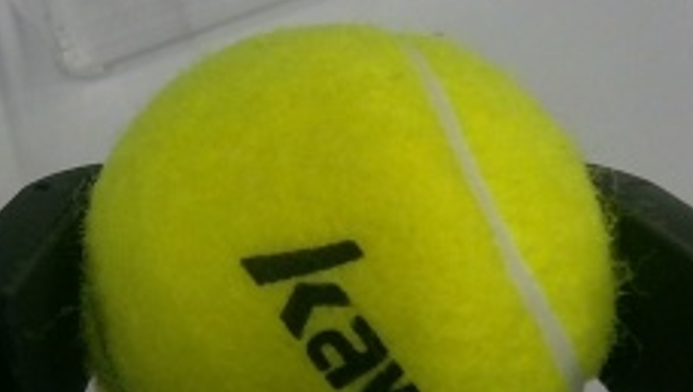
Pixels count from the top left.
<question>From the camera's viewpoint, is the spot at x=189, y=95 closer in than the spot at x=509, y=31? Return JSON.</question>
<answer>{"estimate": true}</answer>
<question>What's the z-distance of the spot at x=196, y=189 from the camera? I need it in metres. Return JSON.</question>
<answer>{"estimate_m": 0.068}</answer>
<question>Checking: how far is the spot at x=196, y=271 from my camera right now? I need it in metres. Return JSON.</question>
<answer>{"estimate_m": 0.065}</answer>
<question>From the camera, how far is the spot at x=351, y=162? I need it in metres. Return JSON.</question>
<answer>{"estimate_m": 0.066}</answer>
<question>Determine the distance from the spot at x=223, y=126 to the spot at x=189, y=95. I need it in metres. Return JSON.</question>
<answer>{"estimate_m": 0.008}</answer>
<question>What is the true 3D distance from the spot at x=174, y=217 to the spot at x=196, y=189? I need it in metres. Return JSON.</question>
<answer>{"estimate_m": 0.004}</answer>
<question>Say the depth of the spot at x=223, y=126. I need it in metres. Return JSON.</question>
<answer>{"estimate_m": 0.070}</answer>
